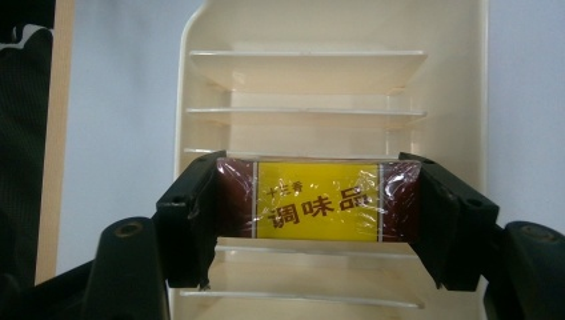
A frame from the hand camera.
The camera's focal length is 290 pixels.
true length of the yellow label ... 3.2 centimeters
the yellow label measured width ... 2.0 centimeters
which farther the cream plastic tray vs the yellow label ... the cream plastic tray
